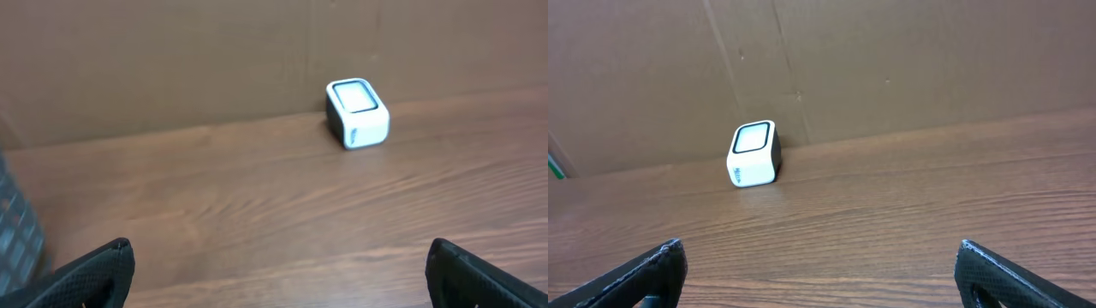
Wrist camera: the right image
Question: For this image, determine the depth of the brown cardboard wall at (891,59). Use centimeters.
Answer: Looks like 55.4 centimeters.

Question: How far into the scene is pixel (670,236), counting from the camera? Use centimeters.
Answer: 44.9 centimeters, roughly.

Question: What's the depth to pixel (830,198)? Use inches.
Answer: Roughly 17.4 inches from the viewpoint.

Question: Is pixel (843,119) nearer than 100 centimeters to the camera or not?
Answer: yes

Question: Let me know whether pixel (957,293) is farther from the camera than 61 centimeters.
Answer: no

